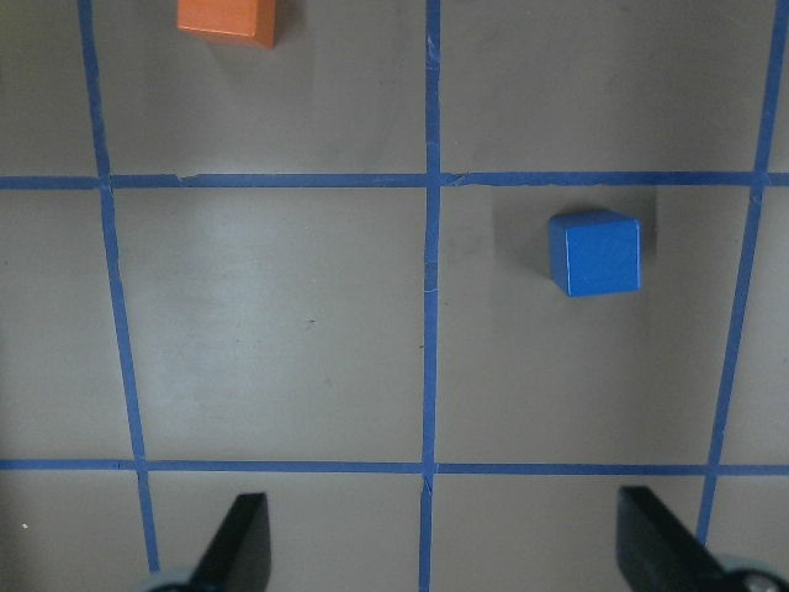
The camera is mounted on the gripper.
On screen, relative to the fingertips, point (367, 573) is lower.
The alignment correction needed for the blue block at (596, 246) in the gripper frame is 12 cm to the right and 7 cm up.
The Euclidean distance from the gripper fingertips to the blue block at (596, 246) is 27 cm.
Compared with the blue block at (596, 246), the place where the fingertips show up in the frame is lower.
